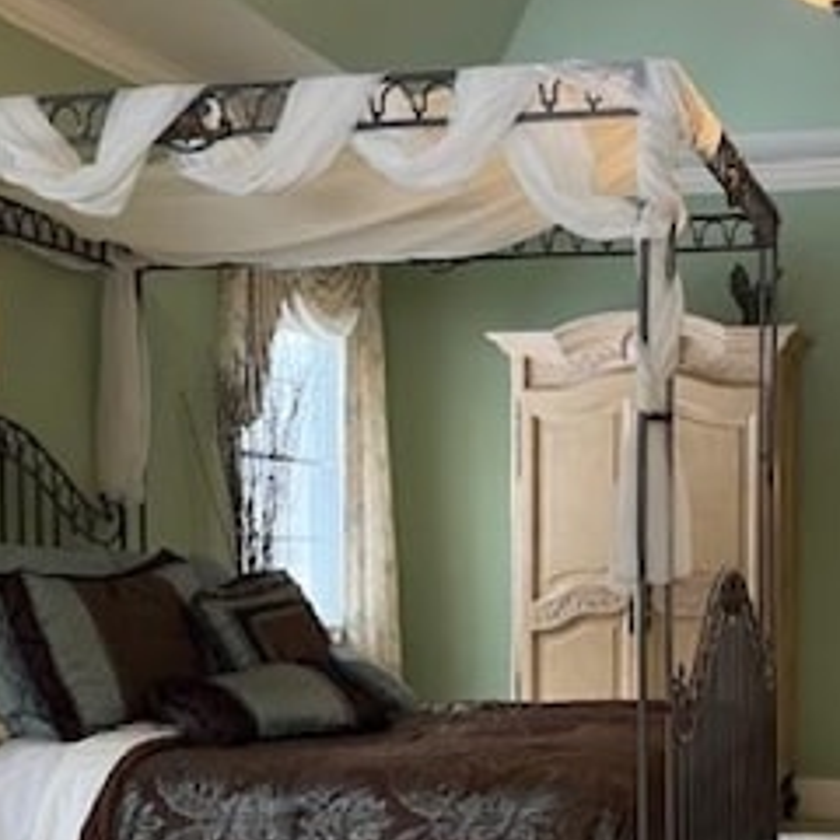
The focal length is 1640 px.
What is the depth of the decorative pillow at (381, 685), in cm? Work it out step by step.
Edges: (335, 643), (410, 712)
Physical size ≈ 29.0 cm
Apparent size = √((410 − 335)² + (712 − 643)²) = 102 px
Depth = focal length × physical size ÷ apparent size = 1640 × 29.0 ÷ 102 = 466.3 cm
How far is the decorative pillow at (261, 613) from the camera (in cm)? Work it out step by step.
Edges: (194, 620), (323, 621)
Physical size ≈ 35.8 cm
Apparent size = √((323 − 194)² + (621 − 620)²) = 129 px
Depth = focal length × physical size ÷ apparent size = 1640 × 35.8 ÷ 129 = 455.1 cm
